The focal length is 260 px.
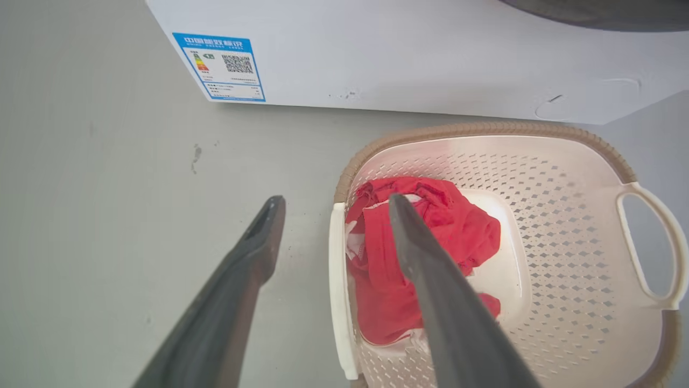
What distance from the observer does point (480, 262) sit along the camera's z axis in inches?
11.55

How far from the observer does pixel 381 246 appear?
10.83 inches

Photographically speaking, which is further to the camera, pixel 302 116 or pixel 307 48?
pixel 302 116

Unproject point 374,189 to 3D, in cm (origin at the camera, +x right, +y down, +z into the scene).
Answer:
(3.7, 0.4, 31.3)

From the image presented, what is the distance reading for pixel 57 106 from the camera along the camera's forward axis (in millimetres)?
385

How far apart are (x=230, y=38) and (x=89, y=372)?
1.362 ft

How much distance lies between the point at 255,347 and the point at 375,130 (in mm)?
333

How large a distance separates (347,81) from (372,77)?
0.102 ft

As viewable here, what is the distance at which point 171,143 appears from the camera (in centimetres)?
38.5

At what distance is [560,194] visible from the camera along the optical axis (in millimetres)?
317

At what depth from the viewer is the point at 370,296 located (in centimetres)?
28.1

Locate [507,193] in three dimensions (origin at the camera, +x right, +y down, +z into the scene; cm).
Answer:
(23.0, 0.9, 36.6)

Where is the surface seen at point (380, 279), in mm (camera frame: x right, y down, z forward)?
(38, 96, 271)

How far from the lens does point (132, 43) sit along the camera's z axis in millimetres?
425

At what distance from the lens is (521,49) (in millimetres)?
264

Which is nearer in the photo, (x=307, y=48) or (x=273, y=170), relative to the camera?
(x=307, y=48)

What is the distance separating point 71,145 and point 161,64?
181 millimetres

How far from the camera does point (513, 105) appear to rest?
14.33 inches

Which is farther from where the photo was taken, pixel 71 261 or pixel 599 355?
pixel 71 261

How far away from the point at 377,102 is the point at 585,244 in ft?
1.01

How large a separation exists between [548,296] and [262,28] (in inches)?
17.83
